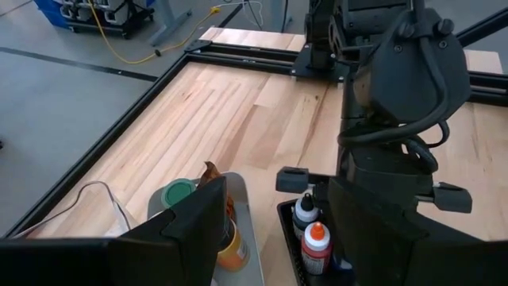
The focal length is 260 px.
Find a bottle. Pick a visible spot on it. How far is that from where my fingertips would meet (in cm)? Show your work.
Where the fingertips would meet: pixel (279, 190), depth ≈ 11.0 cm
Bottle: pixel (316, 245), depth ≈ 27.1 cm
Ahead = object depth - fingertip depth = 27.1 - 11.0 = 16.1 cm
Right of the fingertips ≈ 5.4 cm
Down from the fingertips ≈ 8.6 cm
Distance = sqrt(ahead^2 + right^2 + down^2) = sqrt(16.1^2 + 5.4^2 + 8.6^2) = 19.0 cm
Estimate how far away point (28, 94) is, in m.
2.297
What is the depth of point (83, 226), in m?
0.432
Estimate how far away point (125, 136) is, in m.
0.558
